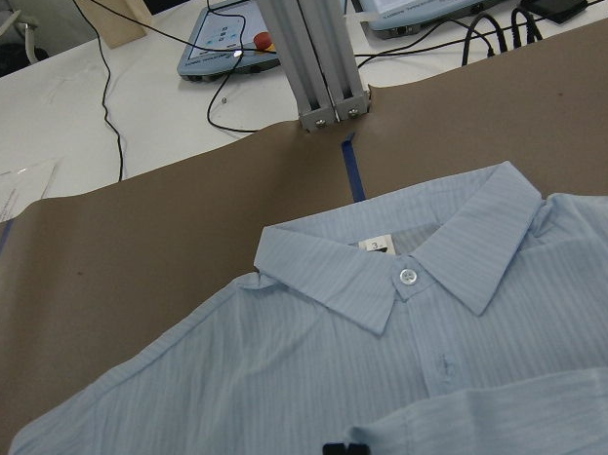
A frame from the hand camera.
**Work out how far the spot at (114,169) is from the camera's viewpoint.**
71.7 cm.

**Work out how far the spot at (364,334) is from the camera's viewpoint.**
30.8 cm.

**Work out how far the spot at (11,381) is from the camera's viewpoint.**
38.2 cm.

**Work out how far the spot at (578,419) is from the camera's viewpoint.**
23.7 cm.

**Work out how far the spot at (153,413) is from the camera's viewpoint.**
32.2 cm.

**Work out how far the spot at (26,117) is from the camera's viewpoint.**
92.6 cm.

